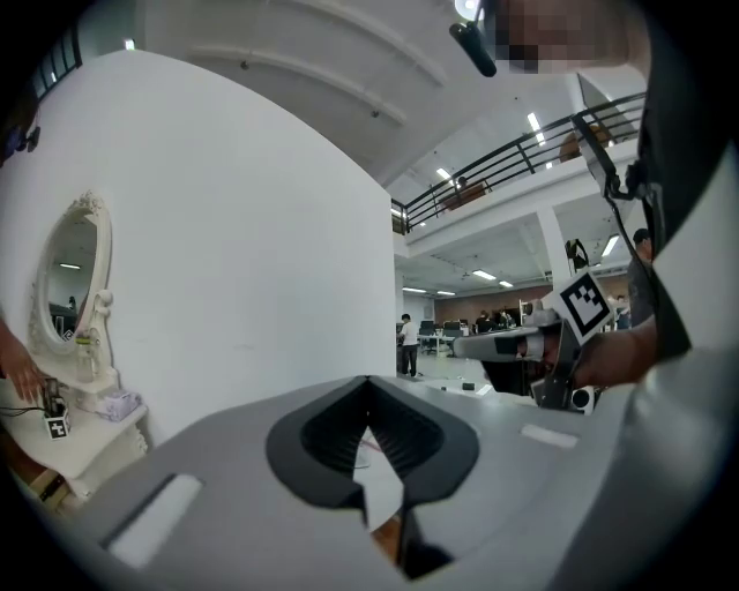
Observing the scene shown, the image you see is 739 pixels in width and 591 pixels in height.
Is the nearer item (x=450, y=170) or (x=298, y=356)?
(x=298, y=356)

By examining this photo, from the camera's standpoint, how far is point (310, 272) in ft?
2.54

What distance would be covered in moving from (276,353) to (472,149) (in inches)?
262.99

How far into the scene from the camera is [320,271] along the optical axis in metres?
0.80

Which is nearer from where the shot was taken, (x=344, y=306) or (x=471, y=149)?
(x=344, y=306)

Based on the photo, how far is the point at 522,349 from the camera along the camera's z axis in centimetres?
15.7

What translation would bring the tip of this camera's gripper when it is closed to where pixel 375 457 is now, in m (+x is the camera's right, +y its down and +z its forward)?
(0.012, 0.388, 0.262)

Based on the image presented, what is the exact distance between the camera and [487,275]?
155.12 inches

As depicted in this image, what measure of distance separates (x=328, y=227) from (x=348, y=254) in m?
0.17

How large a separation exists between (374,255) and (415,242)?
2.47 meters

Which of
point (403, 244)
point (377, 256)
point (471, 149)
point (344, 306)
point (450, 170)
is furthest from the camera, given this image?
point (450, 170)

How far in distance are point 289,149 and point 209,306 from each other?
36.10 inches

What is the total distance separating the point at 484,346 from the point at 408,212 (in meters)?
3.90

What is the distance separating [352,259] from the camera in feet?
3.00

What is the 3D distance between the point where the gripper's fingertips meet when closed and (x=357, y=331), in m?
0.78

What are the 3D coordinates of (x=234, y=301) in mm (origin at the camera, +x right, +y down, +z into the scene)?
(-519, 24, 582)

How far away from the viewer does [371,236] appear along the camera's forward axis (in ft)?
3.31

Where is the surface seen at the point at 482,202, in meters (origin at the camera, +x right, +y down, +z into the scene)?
(1.610, -1.323, 2.049)

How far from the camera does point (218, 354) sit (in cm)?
52.0

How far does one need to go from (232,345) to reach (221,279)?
0.26 metres

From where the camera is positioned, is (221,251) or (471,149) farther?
(471,149)

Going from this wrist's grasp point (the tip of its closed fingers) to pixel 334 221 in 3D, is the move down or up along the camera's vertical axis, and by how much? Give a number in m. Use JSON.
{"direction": "up", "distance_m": 0.452}

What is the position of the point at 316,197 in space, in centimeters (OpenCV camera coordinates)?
(-27.4, -52.0, 83.7)

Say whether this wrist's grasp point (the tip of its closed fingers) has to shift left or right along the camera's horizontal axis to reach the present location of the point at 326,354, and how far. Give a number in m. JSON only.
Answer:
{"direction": "left", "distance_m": 0.203}

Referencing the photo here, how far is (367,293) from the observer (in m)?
0.94

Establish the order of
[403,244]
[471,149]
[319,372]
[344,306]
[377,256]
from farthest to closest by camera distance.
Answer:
[471,149], [403,244], [377,256], [344,306], [319,372]

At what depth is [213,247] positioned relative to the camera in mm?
548
